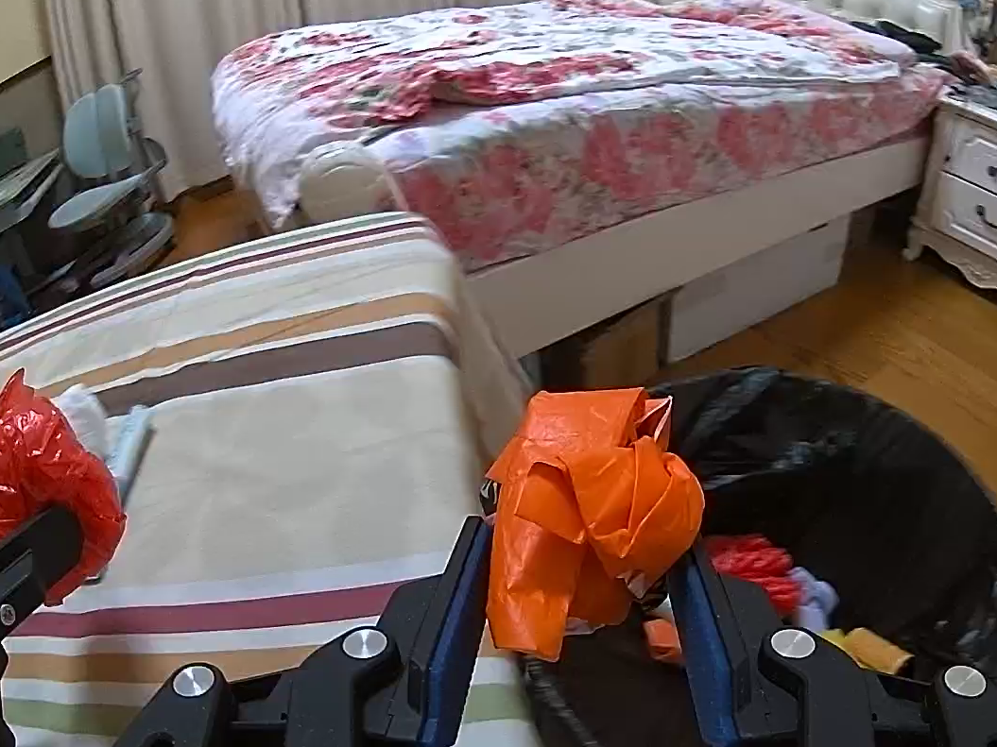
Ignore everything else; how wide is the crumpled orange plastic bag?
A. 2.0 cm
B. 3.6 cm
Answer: B
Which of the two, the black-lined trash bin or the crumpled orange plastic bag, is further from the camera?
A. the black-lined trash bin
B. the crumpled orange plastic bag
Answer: A
